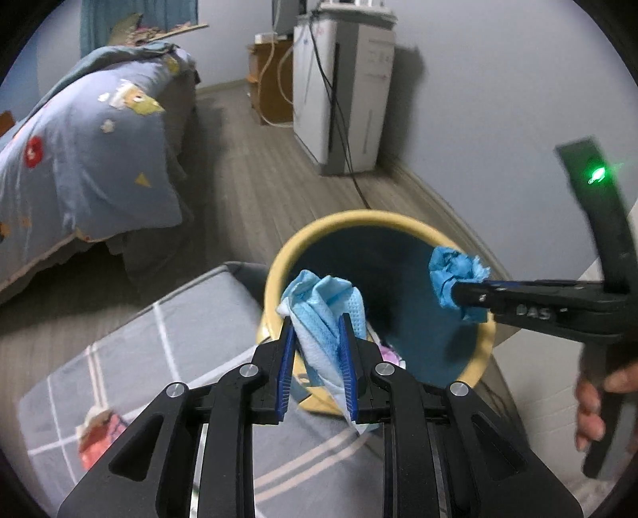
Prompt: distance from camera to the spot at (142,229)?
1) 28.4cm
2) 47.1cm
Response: 2

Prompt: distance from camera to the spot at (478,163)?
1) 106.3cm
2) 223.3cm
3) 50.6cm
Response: 3

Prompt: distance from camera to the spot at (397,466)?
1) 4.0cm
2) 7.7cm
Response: 1

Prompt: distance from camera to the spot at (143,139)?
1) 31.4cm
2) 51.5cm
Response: 1

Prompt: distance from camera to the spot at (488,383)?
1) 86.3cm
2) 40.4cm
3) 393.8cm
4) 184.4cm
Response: 2

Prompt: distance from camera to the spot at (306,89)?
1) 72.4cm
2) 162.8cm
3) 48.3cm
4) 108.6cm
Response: 1

